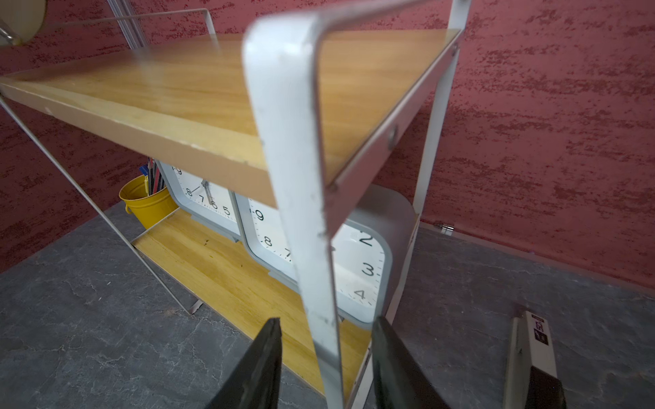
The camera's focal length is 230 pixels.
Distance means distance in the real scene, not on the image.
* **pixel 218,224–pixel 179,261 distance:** 0.054 m
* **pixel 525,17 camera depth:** 0.275 m
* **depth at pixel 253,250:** 0.233 m
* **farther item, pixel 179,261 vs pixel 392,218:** pixel 179,261
